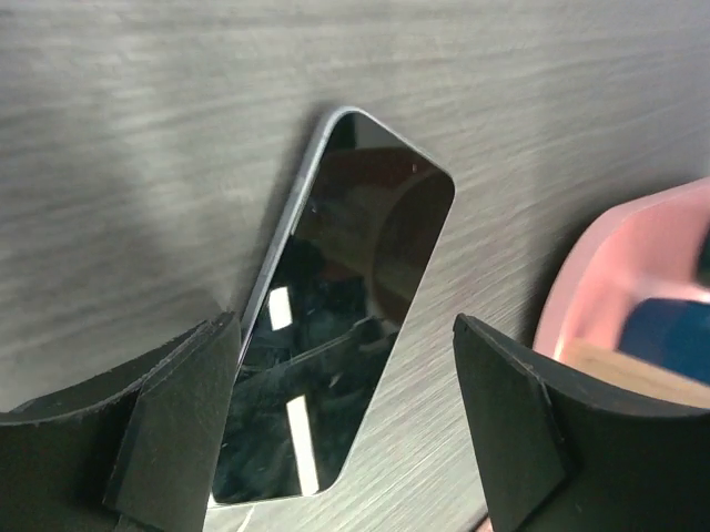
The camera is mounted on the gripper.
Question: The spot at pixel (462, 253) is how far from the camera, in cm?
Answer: That's 23.1cm.

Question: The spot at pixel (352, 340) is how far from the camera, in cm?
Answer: That's 18.6cm.

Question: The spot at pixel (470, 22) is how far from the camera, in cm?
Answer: That's 19.1cm.

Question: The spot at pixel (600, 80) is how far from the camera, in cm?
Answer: That's 27.5cm.

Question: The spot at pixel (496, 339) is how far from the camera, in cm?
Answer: That's 11.3cm.

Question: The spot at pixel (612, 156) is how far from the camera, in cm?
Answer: That's 31.5cm.

